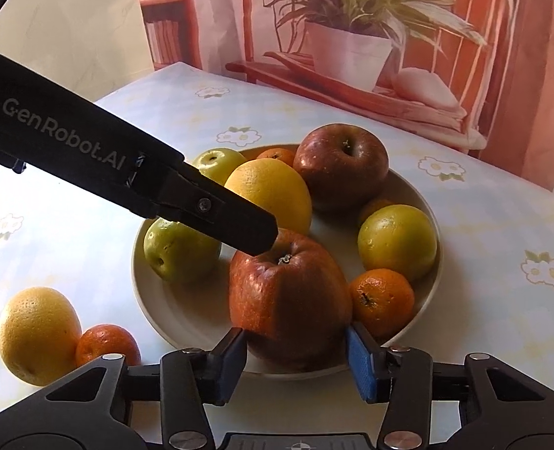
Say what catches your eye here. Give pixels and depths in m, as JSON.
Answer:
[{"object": "worktop", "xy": [532, 210], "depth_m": 0.263}, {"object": "red apple", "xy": [288, 297], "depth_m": 0.127}, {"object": "yellow citrus", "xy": [37, 333], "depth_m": 0.160}, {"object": "small orange", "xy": [381, 300], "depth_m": 0.173}, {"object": "plate", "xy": [186, 311], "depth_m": 0.212}]

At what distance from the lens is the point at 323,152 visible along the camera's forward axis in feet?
0.75

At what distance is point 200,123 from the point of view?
39.6 cm

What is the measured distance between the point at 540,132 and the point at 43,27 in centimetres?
114.6

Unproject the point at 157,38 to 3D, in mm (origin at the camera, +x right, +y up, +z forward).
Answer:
(-266, 410, 700)

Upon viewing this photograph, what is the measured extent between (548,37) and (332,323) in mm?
396

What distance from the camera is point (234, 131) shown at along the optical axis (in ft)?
1.23

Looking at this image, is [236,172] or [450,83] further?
[450,83]

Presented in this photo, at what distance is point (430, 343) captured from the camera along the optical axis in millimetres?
188

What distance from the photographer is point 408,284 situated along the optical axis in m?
0.18

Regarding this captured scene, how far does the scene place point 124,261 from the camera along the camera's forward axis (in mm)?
256

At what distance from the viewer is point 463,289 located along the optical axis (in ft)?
0.70

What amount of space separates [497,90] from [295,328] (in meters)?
0.40

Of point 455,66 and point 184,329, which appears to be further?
point 455,66

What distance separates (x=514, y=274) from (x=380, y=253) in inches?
4.51

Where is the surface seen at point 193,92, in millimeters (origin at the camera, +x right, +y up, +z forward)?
(-116, 182, 471)

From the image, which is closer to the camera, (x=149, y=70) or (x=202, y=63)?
(x=202, y=63)

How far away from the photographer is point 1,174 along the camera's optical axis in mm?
386
